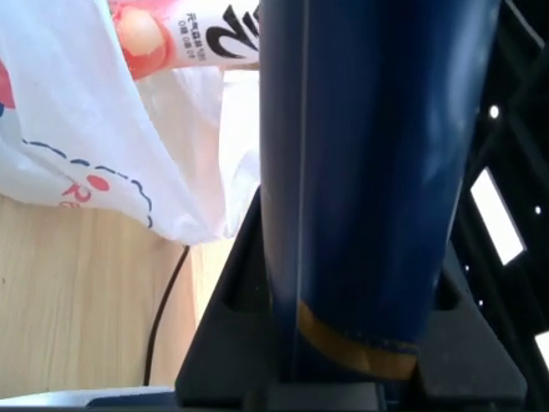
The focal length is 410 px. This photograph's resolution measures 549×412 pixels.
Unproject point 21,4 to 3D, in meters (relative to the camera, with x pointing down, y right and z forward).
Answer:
(-0.077, -0.096, 0.159)

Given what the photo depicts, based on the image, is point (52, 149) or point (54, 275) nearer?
point (52, 149)

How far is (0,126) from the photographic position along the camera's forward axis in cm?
18.0

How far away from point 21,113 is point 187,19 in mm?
142

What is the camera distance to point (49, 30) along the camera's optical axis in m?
0.166

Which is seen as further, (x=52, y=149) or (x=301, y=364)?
(x=52, y=149)

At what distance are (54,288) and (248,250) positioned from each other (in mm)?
197

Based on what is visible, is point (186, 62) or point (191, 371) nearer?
point (191, 371)

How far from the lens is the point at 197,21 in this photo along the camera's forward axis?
0.914 ft

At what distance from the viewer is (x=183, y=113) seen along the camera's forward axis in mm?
343

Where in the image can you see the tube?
(374, 143)

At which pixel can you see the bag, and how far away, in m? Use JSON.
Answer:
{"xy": [25, 118], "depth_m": 0.179}

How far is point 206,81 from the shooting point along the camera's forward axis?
0.321 m

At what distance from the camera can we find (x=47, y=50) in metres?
0.168

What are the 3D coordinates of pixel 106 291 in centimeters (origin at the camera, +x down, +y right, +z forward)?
(6.4, -12.4, 30.7)

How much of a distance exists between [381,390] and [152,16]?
0.285 m

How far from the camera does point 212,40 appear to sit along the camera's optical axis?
285 millimetres

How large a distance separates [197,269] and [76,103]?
16.18 inches

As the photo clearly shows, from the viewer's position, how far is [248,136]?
0.868 ft
